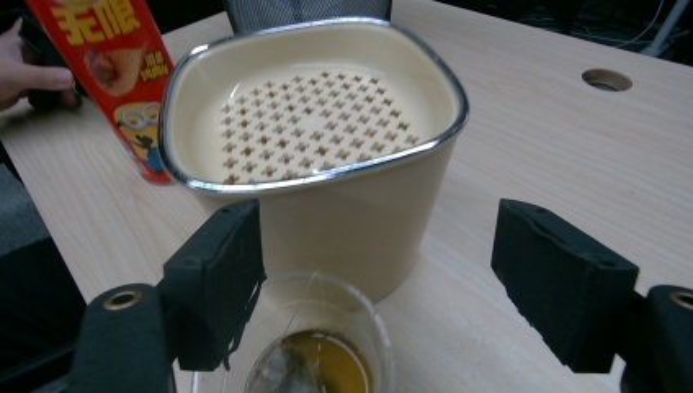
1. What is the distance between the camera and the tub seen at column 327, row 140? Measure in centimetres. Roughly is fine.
19 centimetres.
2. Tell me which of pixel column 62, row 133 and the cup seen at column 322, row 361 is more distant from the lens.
Pixel column 62, row 133.
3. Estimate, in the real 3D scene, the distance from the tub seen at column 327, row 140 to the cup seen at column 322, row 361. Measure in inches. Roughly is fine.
4 inches.
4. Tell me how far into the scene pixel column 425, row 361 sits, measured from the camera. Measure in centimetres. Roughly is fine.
21 centimetres.
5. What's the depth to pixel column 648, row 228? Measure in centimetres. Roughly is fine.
26 centimetres.
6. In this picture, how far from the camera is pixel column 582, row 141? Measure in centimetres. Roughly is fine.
33 centimetres.
